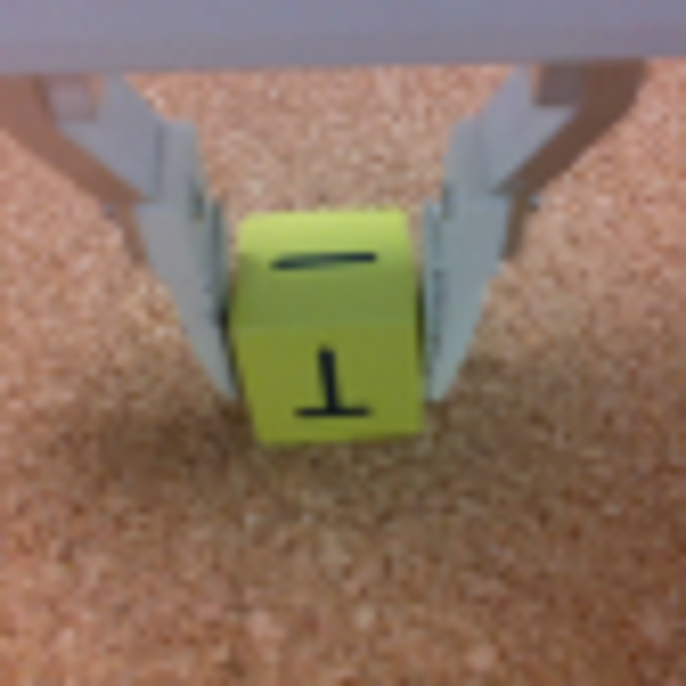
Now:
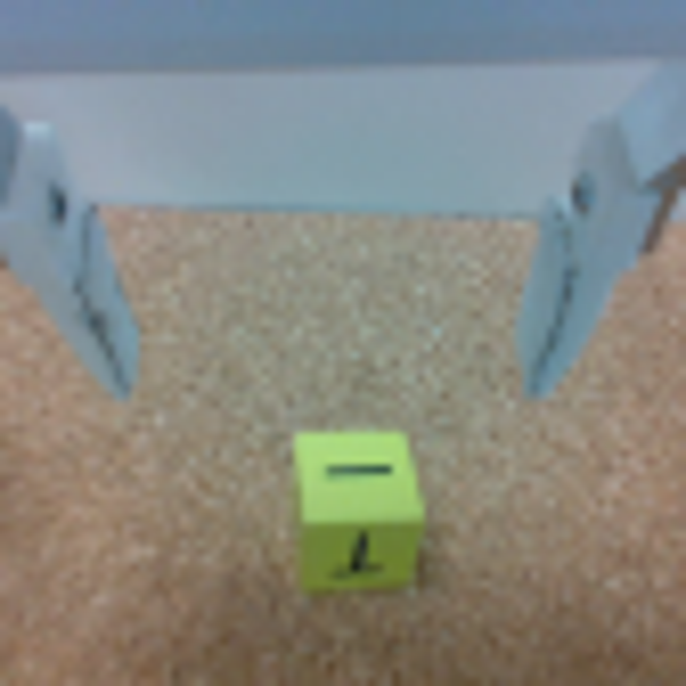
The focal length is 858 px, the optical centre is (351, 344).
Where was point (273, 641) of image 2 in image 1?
[212, 510]
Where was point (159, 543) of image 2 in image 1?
[81, 385]
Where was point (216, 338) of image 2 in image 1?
[206, 144]
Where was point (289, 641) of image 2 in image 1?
[235, 510]
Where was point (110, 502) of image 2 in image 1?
[30, 336]
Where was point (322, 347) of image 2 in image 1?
[343, 144]
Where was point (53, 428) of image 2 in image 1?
out of view
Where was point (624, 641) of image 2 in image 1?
out of view
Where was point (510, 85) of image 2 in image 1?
out of view
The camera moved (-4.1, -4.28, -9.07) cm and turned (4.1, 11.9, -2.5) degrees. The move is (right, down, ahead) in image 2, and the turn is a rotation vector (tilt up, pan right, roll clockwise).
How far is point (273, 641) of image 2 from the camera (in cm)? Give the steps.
Same point in image 1: (212, 510)
Lens distortion: small
Without the rotation = (212, 510) rotated by (-4.1, -11.9, 2.5) degrees = (6, 576)
Disparity in x = 6 − 273 = -267 px
Pixels from centre = 6 − 351 = -345 px
Depth = (focal length × move right − pixels from centre × move ahead) ÷ disparity = (858 × (-4.1) − (-345) × (-9.07)) ÷ (-267) = (-3517.8 − 3129.15) ÷ (-267) = -6646.95 ÷ (-267) = 24.9 cm
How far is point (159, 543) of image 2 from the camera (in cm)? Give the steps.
Same point in image 1: (81, 385)
Lens distortion: small
Without the rotation = (81, 385) rotated by (-4.1, -11.9, 2.5) degrees = (-137, 437)
Disparity in x = -137 − 159 = -296 px
Pixels from centre = -137 − 351 = -488 px
Depth = (focal length × move right − pixels from centre × move ahead) ÷ disparity = (858 × (-4.1) − (-488) × (-9.07)) ÷ (-296) = (-3517.8 − 4426.16) ÷ (-296) = -7943.96 ÷ (-296) = 26.8 cm
